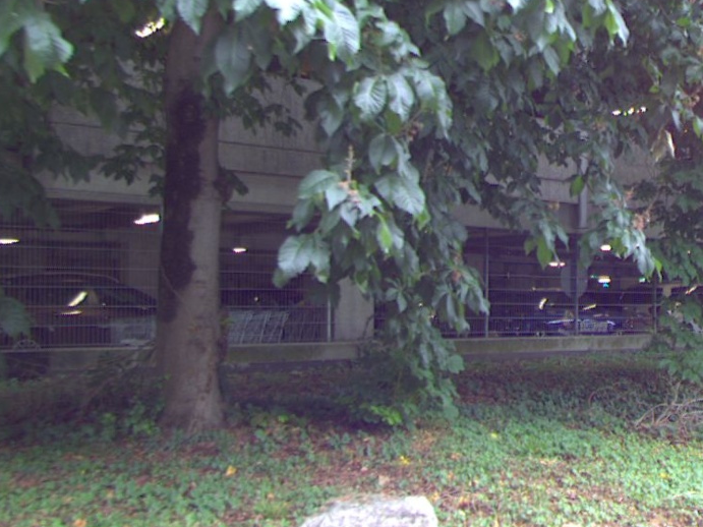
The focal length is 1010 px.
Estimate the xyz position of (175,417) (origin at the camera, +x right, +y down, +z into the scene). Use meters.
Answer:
(-1.17, 1.01, 7.08)

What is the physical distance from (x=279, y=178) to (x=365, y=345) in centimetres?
530

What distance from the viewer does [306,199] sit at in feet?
12.3

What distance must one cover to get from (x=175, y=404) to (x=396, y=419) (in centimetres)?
162

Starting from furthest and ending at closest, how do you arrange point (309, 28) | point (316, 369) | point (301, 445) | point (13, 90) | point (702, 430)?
1. point (316, 369)
2. point (702, 430)
3. point (301, 445)
4. point (13, 90)
5. point (309, 28)

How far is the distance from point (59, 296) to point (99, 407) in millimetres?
3672

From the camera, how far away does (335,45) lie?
3.26 metres

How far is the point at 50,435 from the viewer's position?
679cm

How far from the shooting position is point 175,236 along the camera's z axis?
284 inches

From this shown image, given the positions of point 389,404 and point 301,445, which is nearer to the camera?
point 301,445

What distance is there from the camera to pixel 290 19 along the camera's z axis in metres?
3.19

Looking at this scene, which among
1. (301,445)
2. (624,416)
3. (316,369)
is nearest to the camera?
(301,445)

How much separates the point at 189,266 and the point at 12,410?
75.7 inches

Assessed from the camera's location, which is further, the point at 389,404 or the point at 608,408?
the point at 608,408

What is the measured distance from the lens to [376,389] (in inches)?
304

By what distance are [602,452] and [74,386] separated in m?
4.01

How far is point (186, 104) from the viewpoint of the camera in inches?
280

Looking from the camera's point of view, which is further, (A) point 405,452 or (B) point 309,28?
(A) point 405,452

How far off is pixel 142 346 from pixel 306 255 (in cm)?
443

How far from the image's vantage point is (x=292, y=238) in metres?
3.67

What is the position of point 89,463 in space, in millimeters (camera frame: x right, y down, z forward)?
(-1512, 1133, 6179)

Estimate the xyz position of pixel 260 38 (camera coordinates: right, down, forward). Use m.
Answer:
(-0.28, -0.70, 3.37)

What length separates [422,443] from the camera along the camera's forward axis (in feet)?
24.4
